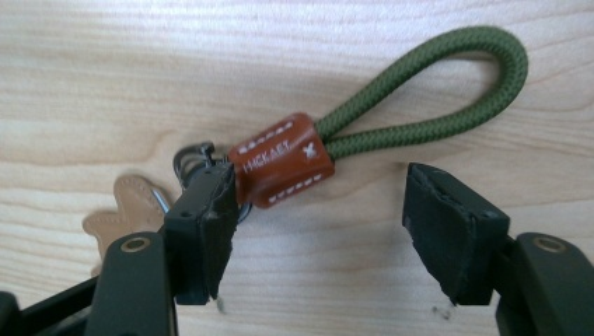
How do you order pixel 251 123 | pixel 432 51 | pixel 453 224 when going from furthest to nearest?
pixel 251 123 → pixel 432 51 → pixel 453 224

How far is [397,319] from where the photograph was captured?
0.413ft

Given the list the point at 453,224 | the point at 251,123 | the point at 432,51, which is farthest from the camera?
the point at 251,123

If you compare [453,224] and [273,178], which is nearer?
[453,224]

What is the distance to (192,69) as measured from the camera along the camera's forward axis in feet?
0.362

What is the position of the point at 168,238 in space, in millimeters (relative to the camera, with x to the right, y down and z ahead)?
(-28, 16, 67)

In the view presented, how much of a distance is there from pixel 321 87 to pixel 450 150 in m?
0.050

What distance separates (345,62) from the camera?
103 mm

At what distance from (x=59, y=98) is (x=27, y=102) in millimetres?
15

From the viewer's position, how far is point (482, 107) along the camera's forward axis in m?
0.095

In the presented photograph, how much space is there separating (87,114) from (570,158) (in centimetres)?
17.7

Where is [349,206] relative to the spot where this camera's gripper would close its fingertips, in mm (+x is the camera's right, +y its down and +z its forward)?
(11, 8, 4)

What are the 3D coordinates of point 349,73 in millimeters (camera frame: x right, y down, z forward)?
(18, -32, 104)

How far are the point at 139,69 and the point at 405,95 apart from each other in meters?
0.097

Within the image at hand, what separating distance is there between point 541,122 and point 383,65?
5.6 cm

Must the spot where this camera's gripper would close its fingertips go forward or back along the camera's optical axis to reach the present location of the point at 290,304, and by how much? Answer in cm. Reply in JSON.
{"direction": "forward", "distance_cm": 1.8}

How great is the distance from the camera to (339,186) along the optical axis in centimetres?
11.4

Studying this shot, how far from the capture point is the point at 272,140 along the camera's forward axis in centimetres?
10.3

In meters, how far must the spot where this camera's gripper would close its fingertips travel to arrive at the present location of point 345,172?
0.010

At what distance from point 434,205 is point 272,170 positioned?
0.051 meters

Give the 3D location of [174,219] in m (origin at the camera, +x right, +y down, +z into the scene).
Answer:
(-0.026, 0.011, 0.066)

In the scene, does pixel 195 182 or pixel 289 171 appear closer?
pixel 195 182

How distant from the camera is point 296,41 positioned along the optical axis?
10.3 cm

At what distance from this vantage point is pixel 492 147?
10.4 cm

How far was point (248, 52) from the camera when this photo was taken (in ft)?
0.349

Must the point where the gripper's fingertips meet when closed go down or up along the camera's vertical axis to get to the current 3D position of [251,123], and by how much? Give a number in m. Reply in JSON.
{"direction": "up", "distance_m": 0.023}

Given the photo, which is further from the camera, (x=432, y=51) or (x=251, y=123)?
(x=251, y=123)
